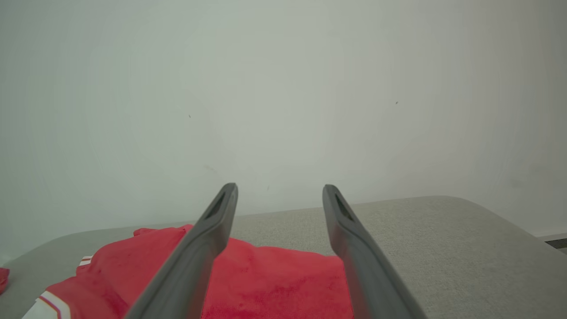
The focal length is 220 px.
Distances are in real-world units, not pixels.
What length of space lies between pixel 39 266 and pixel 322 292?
0.54 meters

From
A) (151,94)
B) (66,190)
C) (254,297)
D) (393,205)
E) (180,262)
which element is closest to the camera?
(180,262)

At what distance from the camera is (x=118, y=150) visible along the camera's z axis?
63.8cm

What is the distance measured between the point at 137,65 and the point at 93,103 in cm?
18.0

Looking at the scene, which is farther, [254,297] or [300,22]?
[300,22]

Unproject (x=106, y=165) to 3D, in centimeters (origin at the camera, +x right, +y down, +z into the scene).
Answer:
(-53.2, 2.0, 65.6)

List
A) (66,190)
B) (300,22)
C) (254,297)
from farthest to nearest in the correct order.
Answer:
(66,190), (300,22), (254,297)

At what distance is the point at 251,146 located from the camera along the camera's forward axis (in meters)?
0.60

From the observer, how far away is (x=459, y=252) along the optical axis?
0.28 meters

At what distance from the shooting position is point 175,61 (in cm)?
55.7

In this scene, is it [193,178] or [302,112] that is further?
[193,178]

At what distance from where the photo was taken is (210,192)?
65.1cm

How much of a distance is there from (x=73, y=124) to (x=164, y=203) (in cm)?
35.1

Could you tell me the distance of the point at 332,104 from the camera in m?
0.56

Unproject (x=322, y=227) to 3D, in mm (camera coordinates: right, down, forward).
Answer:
(73, 122, 382)

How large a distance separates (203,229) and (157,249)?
0.920 ft

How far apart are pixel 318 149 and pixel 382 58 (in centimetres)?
27.0

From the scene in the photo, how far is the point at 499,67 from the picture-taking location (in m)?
0.50

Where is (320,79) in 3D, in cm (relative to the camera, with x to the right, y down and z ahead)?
(9.9, -19.7, 54.3)

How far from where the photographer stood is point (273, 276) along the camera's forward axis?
0.831ft

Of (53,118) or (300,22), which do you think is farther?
(53,118)

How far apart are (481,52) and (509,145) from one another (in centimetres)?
26.0

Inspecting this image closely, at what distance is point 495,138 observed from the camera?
0.55 metres
